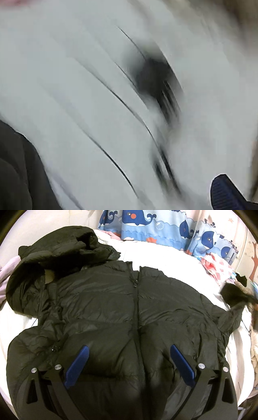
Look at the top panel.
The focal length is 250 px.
Question: The point at (86, 87) — depth, in centimetres?
Answer: 19.0 centimeters

Question: which one is more distant the point at (177, 129) or the point at (158, 182)
Answer: the point at (177, 129)

Question: Depth of the point at (214, 167) from the viewer, in centimetres?
Answer: 19.6 centimeters

Question: Check whether the distance from the camera to the point at (185, 171) exceeds 11 centimeters.
Answer: yes

Question: How far off is the point at (34, 64) from whoever took this picture, in centimetres?
Answer: 18.3 centimeters

